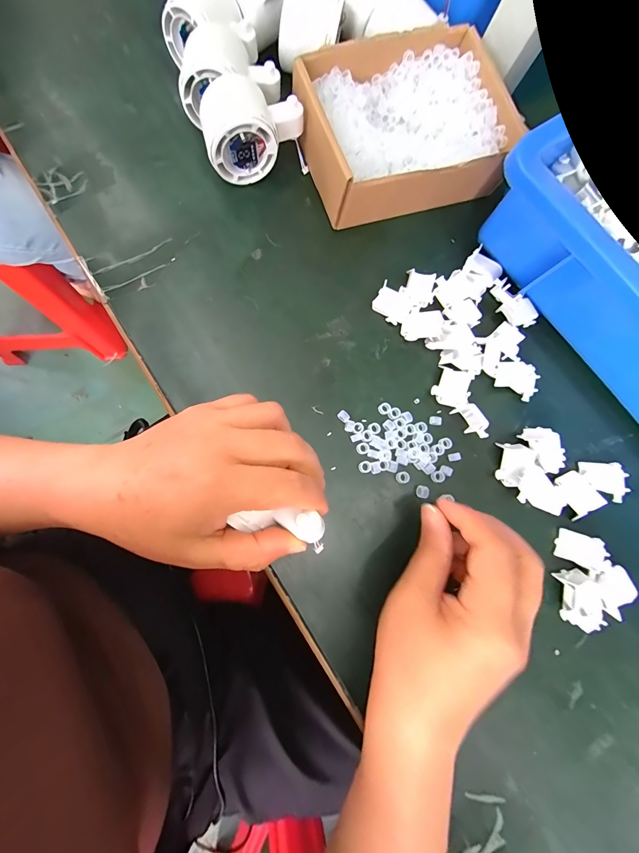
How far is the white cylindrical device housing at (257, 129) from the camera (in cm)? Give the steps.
Edges: (244, 75), (244, 185)
Physical size ≈ 9.5 cm
Apparent size = 185 - 75 = 110 px
Focal length ≈ 340 px
Distance = focal length × physical size / apparent size = 340 × 9.5 / 110 = 29.4 cm
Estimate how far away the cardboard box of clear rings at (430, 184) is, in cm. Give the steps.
Edges: (301, 145), (512, 97)
Physical size ≈ 19.1 cm
Apparent size = √((512 - 301)² + (145 - 97)²) = 216 px
Distance = focal length × physical size / apparent size = 340 × 19.1 / 216 = 30.1 cm
